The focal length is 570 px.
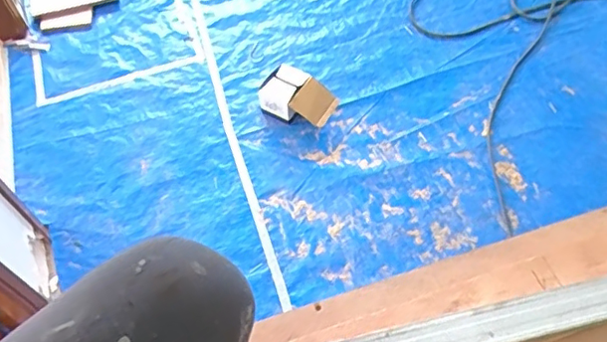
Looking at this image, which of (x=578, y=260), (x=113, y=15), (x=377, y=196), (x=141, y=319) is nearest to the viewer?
(x=141, y=319)

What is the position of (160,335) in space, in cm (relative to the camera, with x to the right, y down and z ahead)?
(-8.8, 10.2, 35.0)

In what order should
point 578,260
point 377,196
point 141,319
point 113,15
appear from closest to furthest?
point 141,319 < point 578,260 < point 377,196 < point 113,15

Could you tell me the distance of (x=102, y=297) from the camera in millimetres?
358

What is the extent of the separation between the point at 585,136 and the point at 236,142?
1036mm

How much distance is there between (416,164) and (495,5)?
69.9 cm

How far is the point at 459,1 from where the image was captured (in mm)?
1946

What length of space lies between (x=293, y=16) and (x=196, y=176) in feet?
2.198

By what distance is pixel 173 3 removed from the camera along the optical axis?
1990 mm

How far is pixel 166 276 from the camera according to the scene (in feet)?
1.188

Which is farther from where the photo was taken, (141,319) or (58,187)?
(58,187)

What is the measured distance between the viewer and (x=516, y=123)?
169.7 cm

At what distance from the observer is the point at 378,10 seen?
1.945 m

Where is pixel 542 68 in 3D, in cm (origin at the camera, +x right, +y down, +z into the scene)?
(76.3, -32.8, 180.7)

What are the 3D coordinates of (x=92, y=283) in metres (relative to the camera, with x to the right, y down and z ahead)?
(-0.138, 0.074, 0.370)

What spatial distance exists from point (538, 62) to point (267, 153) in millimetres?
923

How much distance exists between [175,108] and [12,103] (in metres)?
0.536

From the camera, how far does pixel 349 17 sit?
1935 millimetres

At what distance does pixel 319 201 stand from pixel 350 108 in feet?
1.091

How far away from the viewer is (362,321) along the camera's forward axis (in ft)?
2.240

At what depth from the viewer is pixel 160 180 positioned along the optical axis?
1.659m

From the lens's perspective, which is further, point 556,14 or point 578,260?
point 556,14

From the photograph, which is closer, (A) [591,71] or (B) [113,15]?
(A) [591,71]
